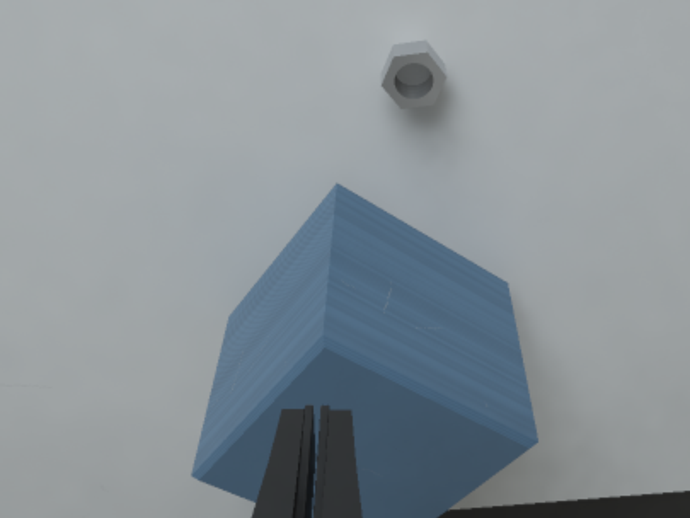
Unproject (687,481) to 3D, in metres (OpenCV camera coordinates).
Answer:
(0.121, 0.079, 0.267)

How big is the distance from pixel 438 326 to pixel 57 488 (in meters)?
0.179

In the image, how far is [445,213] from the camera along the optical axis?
0.199 m

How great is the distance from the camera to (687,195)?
0.628 feet

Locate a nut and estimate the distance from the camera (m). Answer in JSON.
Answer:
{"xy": [419, 91], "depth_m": 0.173}

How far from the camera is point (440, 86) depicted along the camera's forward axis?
6.63 inches

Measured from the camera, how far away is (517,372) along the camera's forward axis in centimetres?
18.2

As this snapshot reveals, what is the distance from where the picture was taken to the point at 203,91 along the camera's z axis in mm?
179

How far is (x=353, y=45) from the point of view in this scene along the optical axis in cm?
17.0

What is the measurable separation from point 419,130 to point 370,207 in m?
0.024

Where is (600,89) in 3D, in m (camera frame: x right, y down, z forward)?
(0.059, -0.039, 0.174)

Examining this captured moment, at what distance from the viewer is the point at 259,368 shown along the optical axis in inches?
6.86

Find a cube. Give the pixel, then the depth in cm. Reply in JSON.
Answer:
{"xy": [375, 356], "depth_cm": 15.5}

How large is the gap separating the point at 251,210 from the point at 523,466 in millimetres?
137

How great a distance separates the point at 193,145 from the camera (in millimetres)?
189
